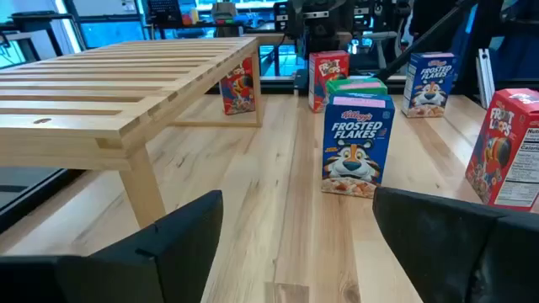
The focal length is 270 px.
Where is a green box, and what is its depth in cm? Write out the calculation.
Position in the image: (369, 85)
Edges: (327, 85), (385, 86)
Size in pixels = √((385 - 327)² + (86 - 85)²) = 58 px
True size ≈ 7.7 cm
Distance from the camera = focal length · true size / size in pixels = 270 · 7.7 / 58 = 35.8 cm
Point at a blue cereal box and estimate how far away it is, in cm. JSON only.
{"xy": [360, 113], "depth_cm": 30.9}
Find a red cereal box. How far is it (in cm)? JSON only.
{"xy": [237, 83], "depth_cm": 60.9}
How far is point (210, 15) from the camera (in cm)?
305.0
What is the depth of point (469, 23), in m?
0.654
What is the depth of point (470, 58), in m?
0.685
